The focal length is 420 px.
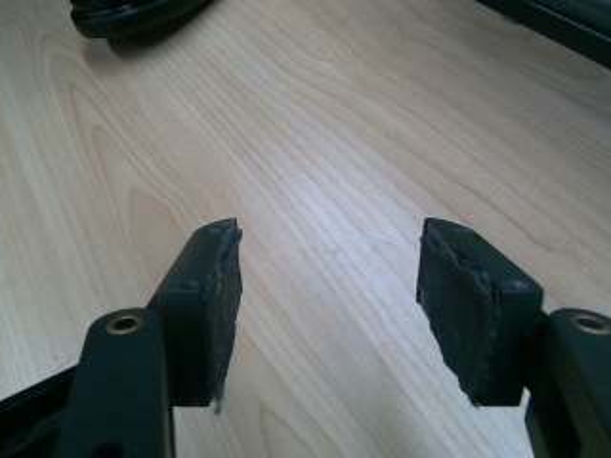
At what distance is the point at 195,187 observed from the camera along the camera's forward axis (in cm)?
20.8

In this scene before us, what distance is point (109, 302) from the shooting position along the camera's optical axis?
18.3 centimetres

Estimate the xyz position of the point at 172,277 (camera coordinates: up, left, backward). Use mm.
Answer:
(-9, 24, -74)

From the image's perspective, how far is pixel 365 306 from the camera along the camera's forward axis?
0.17 metres

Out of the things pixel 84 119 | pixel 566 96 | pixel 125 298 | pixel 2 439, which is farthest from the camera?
pixel 84 119

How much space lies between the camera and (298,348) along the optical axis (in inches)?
6.40

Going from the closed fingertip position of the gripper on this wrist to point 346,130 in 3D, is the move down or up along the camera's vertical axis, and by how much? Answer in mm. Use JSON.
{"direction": "up", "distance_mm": 57}

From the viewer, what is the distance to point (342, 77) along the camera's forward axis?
233 millimetres

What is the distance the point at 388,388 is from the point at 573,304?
7.7cm

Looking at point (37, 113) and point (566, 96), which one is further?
point (37, 113)

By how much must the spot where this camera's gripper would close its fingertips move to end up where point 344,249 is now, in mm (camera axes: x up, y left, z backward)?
(-2, -10, -68)

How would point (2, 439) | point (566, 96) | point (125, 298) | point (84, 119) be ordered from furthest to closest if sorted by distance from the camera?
point (84, 119)
point (566, 96)
point (125, 298)
point (2, 439)

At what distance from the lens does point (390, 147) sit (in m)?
0.20

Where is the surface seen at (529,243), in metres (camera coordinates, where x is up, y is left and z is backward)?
(-0.006, -0.092, -0.171)

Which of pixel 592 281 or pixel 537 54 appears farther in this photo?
pixel 537 54

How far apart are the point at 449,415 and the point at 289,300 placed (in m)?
0.07

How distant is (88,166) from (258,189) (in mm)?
101

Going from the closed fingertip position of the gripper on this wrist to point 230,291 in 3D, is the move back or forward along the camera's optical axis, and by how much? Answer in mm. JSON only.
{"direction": "back", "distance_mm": 27}

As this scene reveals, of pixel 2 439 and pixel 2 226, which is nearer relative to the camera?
pixel 2 439

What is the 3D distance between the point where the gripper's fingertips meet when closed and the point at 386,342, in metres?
0.06

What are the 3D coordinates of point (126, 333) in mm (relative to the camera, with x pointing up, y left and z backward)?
(-17, 28, -65)

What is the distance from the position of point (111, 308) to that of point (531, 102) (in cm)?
22.2

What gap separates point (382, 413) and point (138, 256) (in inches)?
4.99

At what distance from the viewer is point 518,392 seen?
0.07m

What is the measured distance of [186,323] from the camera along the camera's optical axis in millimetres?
70

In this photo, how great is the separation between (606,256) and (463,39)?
14.1 centimetres

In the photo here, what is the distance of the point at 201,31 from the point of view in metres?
0.27
